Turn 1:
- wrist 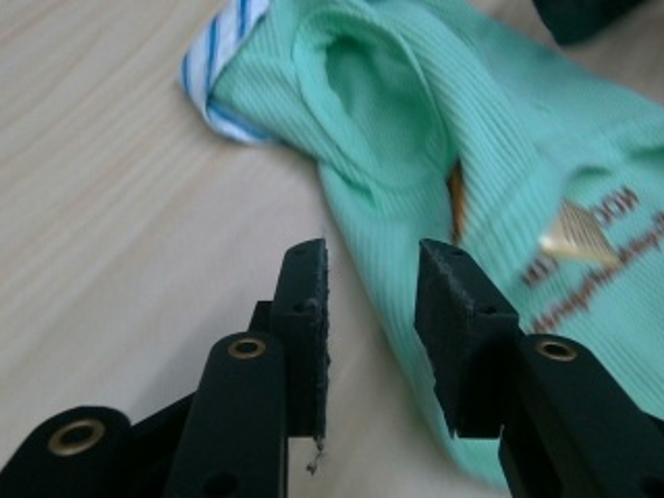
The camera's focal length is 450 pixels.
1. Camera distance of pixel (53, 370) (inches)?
5.6 inches
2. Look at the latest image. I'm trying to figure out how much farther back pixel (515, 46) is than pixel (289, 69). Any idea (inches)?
1.6 inches
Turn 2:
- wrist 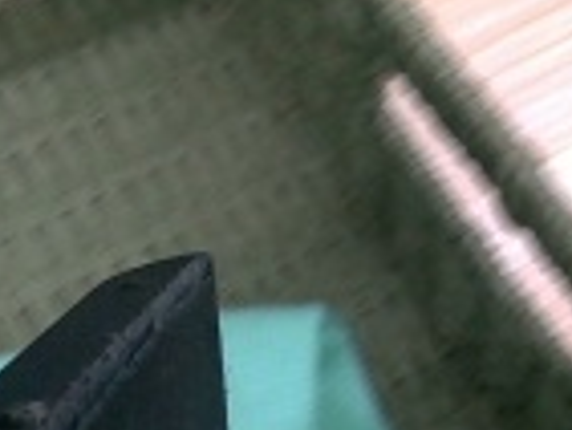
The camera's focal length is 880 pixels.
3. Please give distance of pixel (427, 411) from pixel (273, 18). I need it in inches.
4.9 inches
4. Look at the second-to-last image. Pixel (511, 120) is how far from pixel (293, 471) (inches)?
4.9 inches
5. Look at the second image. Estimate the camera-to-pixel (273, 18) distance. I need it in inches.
10.5 inches
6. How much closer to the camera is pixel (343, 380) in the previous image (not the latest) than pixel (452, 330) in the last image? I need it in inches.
4.1 inches
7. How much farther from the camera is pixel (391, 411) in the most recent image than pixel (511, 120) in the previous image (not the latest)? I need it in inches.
4.7 inches
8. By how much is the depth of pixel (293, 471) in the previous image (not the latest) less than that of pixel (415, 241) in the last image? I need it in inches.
4.3 inches
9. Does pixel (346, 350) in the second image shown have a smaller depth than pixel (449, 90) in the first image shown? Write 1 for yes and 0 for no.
0
